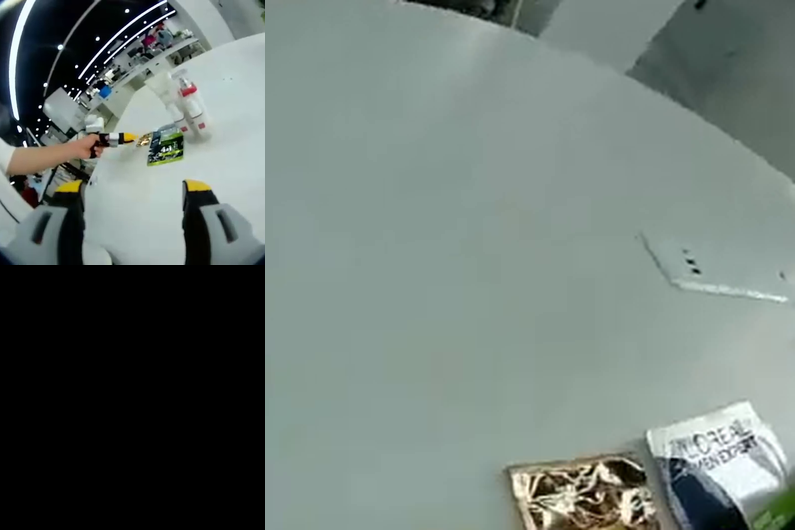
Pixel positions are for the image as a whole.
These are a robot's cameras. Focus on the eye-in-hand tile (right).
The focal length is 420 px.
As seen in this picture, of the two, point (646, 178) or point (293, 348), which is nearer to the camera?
point (293, 348)

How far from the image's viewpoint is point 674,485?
0.520ft

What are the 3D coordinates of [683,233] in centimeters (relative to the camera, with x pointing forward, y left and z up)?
(35.7, -13.4, 3.2)

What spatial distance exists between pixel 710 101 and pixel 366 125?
9.700ft

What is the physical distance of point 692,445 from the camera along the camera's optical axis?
181mm

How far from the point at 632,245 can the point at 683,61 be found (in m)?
3.143

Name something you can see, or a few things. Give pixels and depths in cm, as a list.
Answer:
- white table (302,293): 15.3 cm

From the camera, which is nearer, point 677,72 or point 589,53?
point 589,53

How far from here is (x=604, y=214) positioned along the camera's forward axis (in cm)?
30.6

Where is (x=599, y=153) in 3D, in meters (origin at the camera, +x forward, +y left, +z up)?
(0.394, -0.064, 0.109)

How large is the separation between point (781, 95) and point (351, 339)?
9.475 feet

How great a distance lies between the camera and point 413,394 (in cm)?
14.5

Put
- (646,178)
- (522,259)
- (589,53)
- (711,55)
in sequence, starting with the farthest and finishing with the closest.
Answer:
(711,55), (589,53), (646,178), (522,259)

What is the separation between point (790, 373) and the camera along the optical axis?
289 millimetres

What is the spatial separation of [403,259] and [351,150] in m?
0.092

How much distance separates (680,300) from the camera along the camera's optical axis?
10.83 inches

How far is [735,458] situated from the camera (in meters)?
0.186

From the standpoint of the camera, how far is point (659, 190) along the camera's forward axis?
0.402 meters
